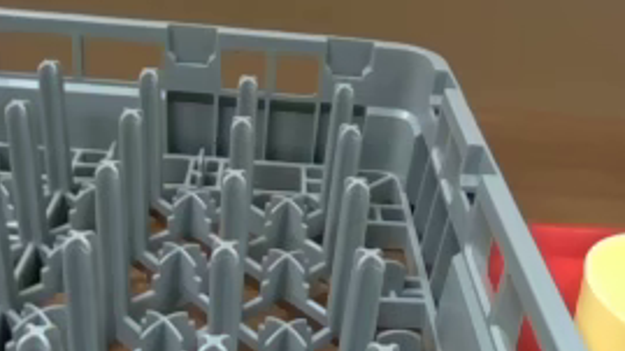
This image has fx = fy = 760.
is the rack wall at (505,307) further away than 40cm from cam no
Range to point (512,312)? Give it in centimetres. 27cm
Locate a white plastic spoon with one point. no white plastic spoon in view
